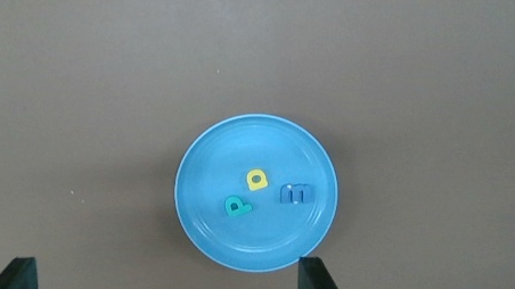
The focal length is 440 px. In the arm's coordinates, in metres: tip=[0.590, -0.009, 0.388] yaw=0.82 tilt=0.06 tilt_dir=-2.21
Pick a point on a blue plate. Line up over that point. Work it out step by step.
Blue plate: pixel (247, 225)
Spot straight below the gripper: (207, 120)
Offset right in the picture: about 0.048 m
Offset up in the picture: about -0.134 m
Picture right, in the arm's axes = (cos(yaw), sin(yaw)) = (cos(0.82), sin(0.82)) = (0.682, 0.731)
Picture up, in the arm's axes = (-sin(yaw), cos(yaw)) = (-0.731, 0.682)
Move = offset right * picture right + offset up * picture up = 0.048 * (0.682, 0.731) + (-0.134) * (-0.731, 0.682) = (0.131, -0.056) m
New position = tip + move = (0.590, -0.009) + (0.131, -0.056) = (0.721, -0.065) m
Length of the move = sqrt(0.131^2 + (-0.056)^2) = 0.142 m
Lined up already (within 0.02 m)? 0.142 >= 0.02, so no
